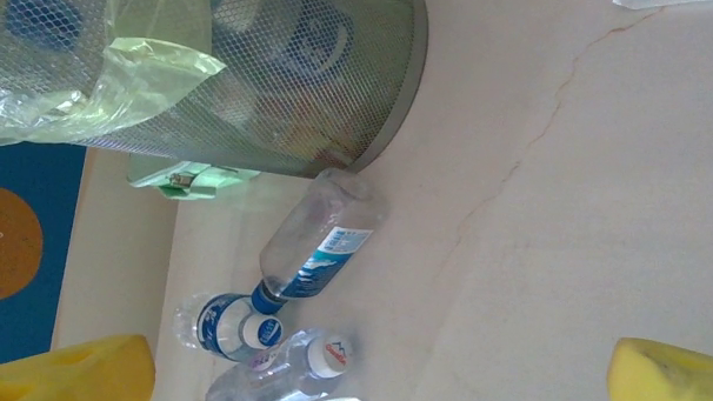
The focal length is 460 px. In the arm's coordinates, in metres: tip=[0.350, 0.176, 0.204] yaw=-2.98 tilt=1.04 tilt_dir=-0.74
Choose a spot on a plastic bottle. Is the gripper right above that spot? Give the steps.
Plastic bottle: pixel (297, 373)
Going straight down, the gripper lands at: (666, 339)
Offset right in the image ≈ -0.243 m
Offset up in the image ≈ -0.031 m
Image right, in the arm's axes = (cos(yaw), sin(yaw)) = (cos(-2.98), sin(-2.98)) = (-0.987, -0.161)
Image up, in the arm's axes = (-sin(yaw), cos(yaw)) = (0.161, -0.987)
Move = offset right * image right + offset up * image up = -0.243 * (-0.987, -0.161) + (-0.031) * (0.161, -0.987) = (0.235, 0.070) m
Goal = tip + move = (0.350, 0.176) + (0.235, 0.070) = (0.585, 0.246) m
Length of the move = sqrt(0.235^2 + 0.070^2) = 0.245 m
Lined up (within 0.02 m)? 0.245 >= 0.02, so no
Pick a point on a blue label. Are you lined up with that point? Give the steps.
Blue label: pixel (210, 316)
Going straight down, the gripper lands at: (666, 339)
Offset right in the image ≈ -0.370 m
Offset up in the image ≈ 0.010 m
Image right, in the arm's axes = (cos(yaw), sin(yaw)) = (cos(-2.98), sin(-2.98)) = (-0.987, -0.161)
Image up, in the arm's axes = (-sin(yaw), cos(yaw)) = (0.161, -0.987)
Move = offset right * image right + offset up * image up = -0.370 * (-0.987, -0.161) + 0.010 * (0.161, -0.987) = (0.367, 0.050) m
Goal = tip + move = (0.350, 0.176) + (0.367, 0.050) = (0.717, 0.226) m
Length of the move = sqrt(0.367^2 + 0.050^2) = 0.370 m
Lined up (within 0.02 m)? 0.370 >= 0.02, so no
